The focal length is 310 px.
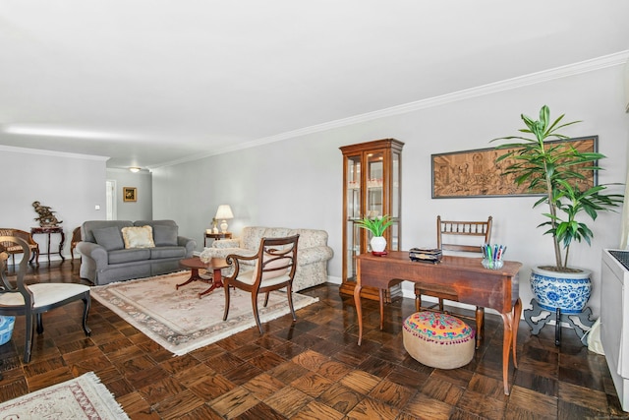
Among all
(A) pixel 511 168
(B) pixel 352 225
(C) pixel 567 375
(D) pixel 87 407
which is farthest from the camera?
(B) pixel 352 225

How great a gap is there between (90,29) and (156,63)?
1.94ft

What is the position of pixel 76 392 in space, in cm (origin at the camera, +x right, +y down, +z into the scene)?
(-147, 113, 192)

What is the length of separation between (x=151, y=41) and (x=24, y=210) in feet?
21.8

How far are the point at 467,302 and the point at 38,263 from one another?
315 inches

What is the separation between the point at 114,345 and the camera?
2604mm

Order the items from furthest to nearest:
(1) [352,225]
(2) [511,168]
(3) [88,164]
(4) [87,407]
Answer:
(3) [88,164] → (1) [352,225] → (2) [511,168] → (4) [87,407]

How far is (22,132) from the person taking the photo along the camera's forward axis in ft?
17.2

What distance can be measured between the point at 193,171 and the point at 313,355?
648cm

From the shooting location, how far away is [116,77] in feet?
10.2

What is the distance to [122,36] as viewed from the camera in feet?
7.73

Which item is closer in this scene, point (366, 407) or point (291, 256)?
point (366, 407)

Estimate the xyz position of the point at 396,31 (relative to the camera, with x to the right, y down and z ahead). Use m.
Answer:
(0.62, -1.35, 2.36)

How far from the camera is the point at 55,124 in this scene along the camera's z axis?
477 cm

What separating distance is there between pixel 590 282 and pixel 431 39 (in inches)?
93.3

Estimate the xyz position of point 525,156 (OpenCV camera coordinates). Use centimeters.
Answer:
(180, -45, 265)

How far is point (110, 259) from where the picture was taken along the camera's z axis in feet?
15.4

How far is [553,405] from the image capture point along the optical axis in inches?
71.4

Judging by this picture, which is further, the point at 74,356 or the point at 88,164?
the point at 88,164

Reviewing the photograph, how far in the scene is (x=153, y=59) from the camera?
273cm

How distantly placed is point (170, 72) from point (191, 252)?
3547 mm

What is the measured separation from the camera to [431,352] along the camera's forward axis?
7.22 feet

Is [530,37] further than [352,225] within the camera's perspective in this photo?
No
